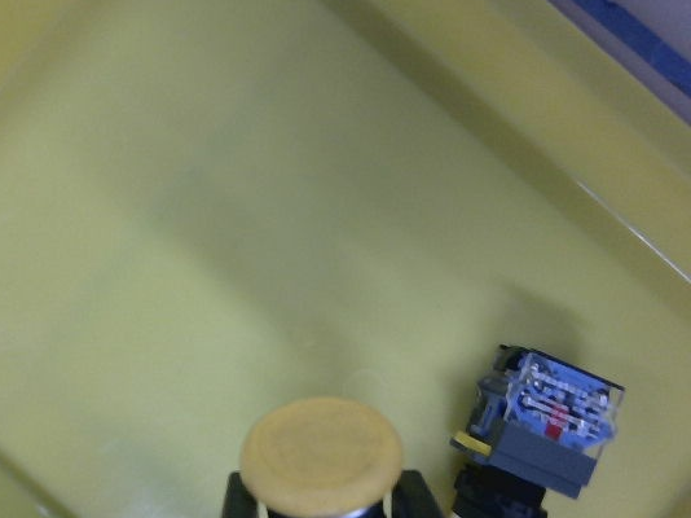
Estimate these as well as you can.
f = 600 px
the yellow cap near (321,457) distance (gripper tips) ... 28 millimeters.
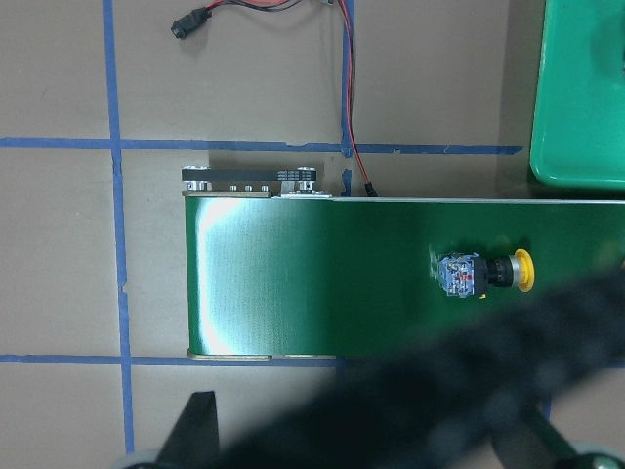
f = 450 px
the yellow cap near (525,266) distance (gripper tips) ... 309 millimeters.
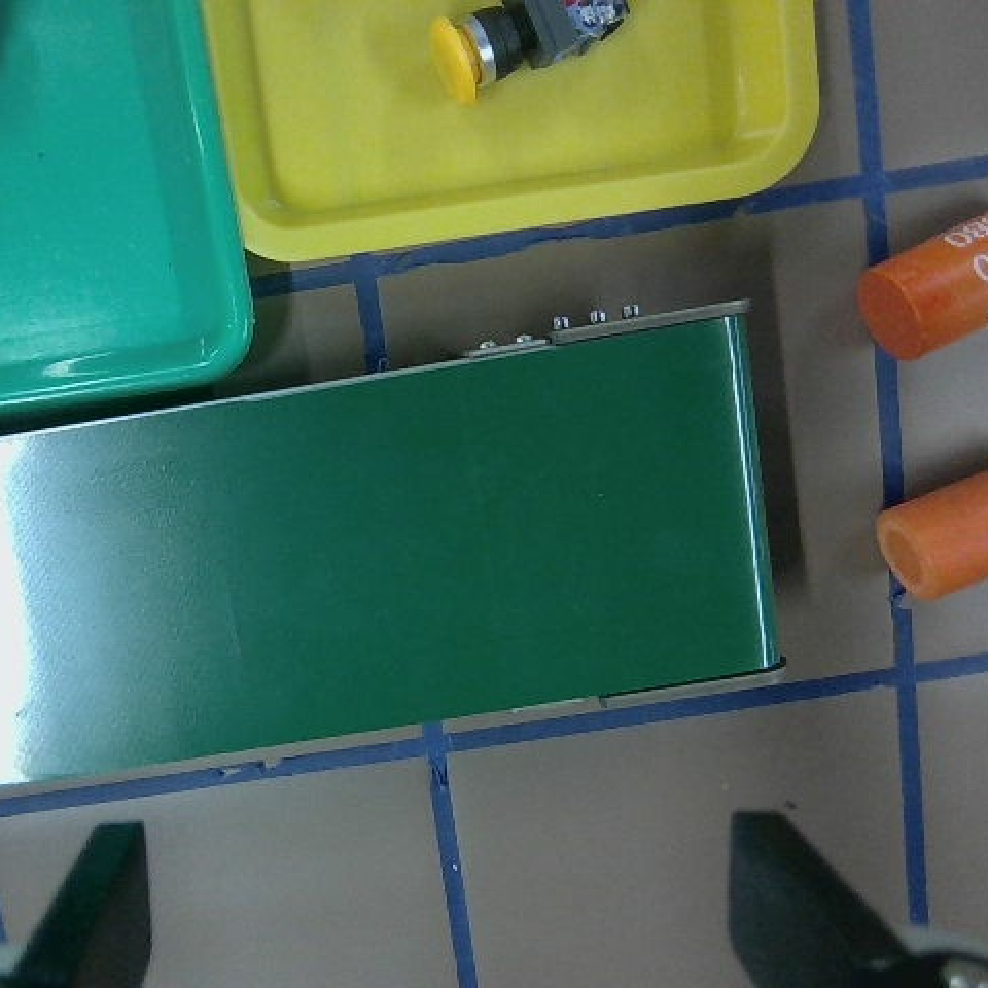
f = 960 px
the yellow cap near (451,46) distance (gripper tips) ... 343 millimeters.
